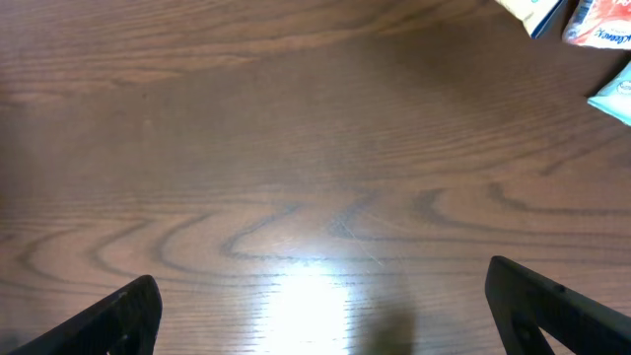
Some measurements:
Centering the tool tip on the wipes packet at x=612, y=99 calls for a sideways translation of 28.3cm to the right.
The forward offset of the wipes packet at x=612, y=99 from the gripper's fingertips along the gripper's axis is 23.5cm.
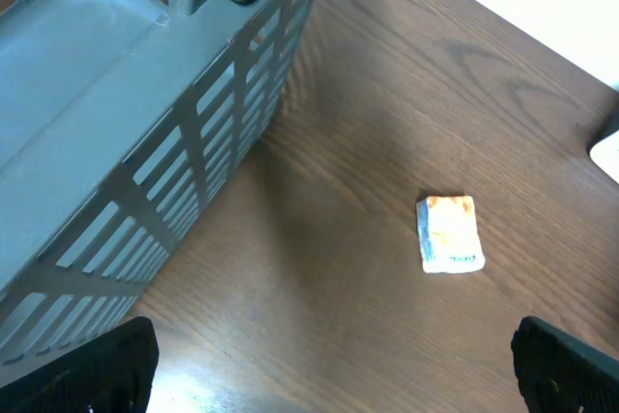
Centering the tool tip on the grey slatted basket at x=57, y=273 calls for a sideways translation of 9.5cm to the left.
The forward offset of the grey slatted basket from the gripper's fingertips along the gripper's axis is 3.5cm.
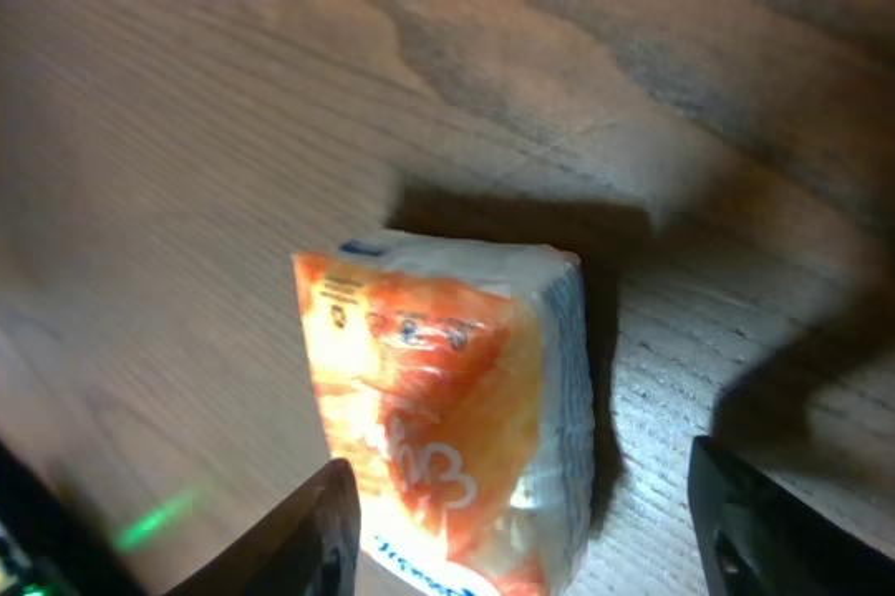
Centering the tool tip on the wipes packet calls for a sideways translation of 1.0cm to the left.
